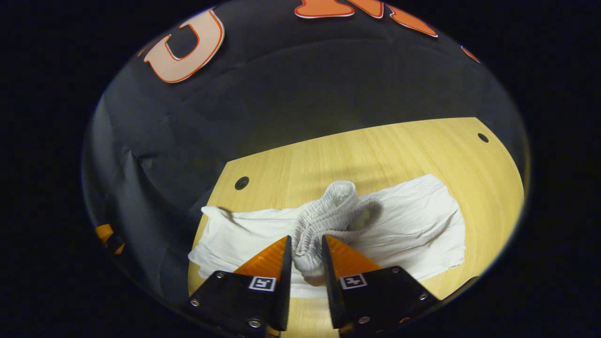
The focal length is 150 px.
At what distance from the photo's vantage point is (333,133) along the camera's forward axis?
16.99 inches

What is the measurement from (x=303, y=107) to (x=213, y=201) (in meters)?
0.436

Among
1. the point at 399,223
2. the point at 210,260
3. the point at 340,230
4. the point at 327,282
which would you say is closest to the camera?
the point at 327,282

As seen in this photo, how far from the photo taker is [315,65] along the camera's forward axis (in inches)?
9.17

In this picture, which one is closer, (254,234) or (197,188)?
(254,234)

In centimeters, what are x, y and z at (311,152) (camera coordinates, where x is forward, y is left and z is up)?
(43.9, -2.8, 6.8)

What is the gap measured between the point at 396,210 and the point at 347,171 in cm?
16.2

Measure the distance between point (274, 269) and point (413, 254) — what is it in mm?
212

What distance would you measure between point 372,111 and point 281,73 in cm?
25.5

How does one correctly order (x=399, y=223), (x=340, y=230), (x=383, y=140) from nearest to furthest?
(x=340, y=230)
(x=399, y=223)
(x=383, y=140)

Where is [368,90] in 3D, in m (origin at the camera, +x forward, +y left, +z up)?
(0.280, -0.159, 0.220)

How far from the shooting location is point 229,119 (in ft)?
1.154

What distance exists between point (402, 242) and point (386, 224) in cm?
4.7

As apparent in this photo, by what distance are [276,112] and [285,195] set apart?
237 mm

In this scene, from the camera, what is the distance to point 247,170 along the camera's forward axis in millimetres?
482

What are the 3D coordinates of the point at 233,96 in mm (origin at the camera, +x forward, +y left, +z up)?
(291, 164, 207)

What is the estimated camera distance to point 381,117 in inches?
14.12

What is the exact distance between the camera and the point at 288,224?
0.276 metres

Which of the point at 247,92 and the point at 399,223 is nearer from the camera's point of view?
the point at 399,223

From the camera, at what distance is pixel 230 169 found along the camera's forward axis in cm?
52.6

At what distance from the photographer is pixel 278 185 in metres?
0.388

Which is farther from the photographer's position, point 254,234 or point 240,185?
point 240,185

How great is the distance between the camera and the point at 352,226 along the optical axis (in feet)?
0.533
